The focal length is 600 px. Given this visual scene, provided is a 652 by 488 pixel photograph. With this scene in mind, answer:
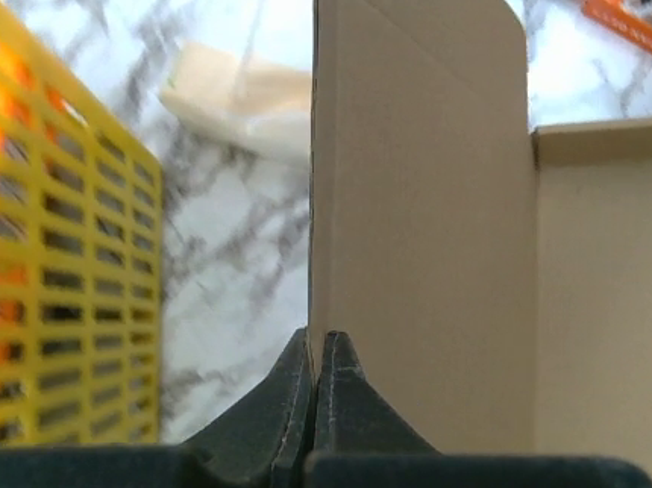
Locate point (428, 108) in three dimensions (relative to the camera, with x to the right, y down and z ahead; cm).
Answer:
(3.8, -5.0, 21.9)

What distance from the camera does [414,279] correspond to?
206 millimetres

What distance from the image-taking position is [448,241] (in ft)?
0.76

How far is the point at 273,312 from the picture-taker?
0.40m

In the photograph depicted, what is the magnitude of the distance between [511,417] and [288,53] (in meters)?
0.23

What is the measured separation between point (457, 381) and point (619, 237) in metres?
0.17

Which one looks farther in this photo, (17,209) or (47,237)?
(47,237)

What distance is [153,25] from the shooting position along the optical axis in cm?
43.2

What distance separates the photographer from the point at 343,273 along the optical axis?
0.546ft

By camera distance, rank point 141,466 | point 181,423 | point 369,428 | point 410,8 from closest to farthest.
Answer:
point 141,466
point 369,428
point 410,8
point 181,423

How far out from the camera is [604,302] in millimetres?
340

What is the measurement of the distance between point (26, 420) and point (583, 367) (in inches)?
11.33

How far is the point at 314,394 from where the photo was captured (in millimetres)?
100

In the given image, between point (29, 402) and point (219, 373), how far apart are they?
16.7 cm

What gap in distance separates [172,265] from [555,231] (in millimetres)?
251

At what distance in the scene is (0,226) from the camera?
0.740ft

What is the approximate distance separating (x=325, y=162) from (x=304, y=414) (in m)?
0.09

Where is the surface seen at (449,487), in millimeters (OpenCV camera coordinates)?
(7, 13, 31)

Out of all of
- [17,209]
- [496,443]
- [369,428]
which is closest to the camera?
[369,428]

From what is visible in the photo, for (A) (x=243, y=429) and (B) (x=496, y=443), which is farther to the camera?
(B) (x=496, y=443)

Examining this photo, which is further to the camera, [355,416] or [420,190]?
[420,190]

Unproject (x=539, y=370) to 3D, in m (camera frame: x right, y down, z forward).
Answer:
(0.126, 0.075, 0.343)

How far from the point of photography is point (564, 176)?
0.35 metres
